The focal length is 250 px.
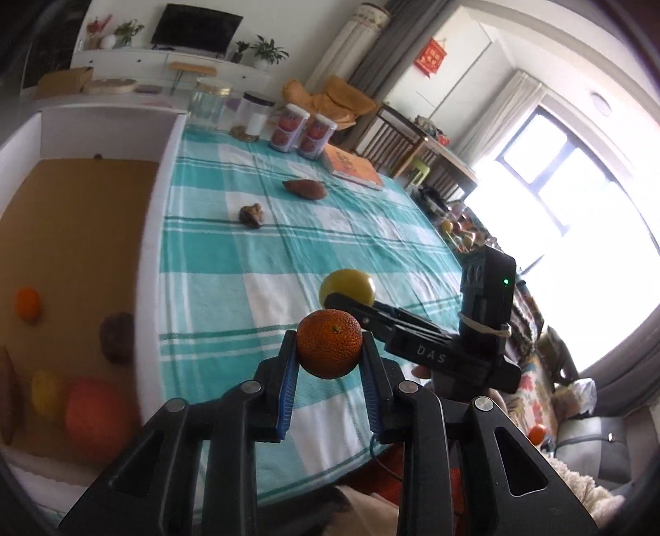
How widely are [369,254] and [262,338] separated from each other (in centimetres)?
29.8

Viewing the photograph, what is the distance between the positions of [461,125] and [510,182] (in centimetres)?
102.5

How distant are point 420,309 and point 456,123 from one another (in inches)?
133.83

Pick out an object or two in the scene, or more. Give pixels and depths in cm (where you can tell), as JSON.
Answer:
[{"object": "brown oblong fruit", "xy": [305, 189], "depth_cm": 48.6}, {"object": "small orange", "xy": [328, 344], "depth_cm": 10.7}, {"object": "white box", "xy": [83, 230]}, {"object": "counter", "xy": [215, 288], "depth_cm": 27.9}]

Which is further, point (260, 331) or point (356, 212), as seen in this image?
point (356, 212)

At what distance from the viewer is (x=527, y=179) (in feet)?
8.027

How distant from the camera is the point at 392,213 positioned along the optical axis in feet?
2.272

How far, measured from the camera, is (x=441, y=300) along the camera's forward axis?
53.9 cm

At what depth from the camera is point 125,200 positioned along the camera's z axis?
26.3 cm

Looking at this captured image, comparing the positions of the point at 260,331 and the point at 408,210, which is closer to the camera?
the point at 260,331

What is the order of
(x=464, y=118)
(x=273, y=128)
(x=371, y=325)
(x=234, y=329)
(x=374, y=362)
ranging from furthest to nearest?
1. (x=464, y=118)
2. (x=273, y=128)
3. (x=234, y=329)
4. (x=371, y=325)
5. (x=374, y=362)

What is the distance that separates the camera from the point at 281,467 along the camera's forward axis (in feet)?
0.626

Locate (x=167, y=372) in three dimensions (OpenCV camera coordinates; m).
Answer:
(-0.151, 0.095, 0.194)

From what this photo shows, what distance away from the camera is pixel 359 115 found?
82.16 inches

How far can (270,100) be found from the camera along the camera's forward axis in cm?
49.9

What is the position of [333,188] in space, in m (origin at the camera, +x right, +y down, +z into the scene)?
(0.018, -0.206, 0.599)

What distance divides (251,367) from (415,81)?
2.939 meters

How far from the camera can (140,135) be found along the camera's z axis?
0.285 metres
